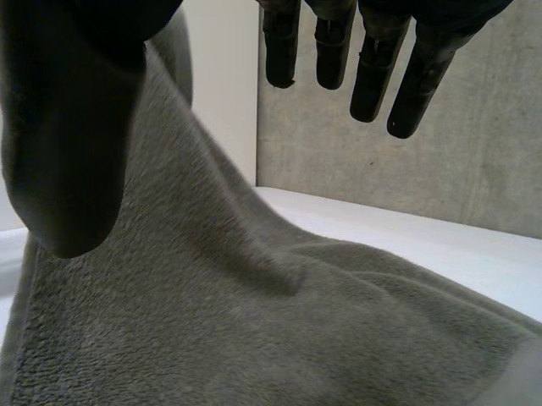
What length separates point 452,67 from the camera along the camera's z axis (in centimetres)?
62.5

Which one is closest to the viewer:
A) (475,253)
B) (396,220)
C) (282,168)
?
(475,253)

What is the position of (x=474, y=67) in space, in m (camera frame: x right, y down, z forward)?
(0.376, -0.243, 0.601)

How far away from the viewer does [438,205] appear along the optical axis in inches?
26.76

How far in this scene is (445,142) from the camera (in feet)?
2.146

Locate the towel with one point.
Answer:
(254,322)

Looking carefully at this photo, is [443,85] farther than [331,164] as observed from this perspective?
No

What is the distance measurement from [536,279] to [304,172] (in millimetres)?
555

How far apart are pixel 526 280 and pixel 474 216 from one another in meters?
0.217

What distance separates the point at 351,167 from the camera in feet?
2.630

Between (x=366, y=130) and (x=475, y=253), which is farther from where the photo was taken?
(x=366, y=130)

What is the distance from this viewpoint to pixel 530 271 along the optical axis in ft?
1.522

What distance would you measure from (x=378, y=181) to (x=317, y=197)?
167mm

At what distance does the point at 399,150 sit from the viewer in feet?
2.352

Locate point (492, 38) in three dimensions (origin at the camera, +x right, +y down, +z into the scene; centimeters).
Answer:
(39.3, -28.4, 57.8)

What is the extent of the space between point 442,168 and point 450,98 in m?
0.136

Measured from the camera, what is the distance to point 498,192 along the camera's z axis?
60.6cm

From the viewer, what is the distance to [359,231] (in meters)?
0.630
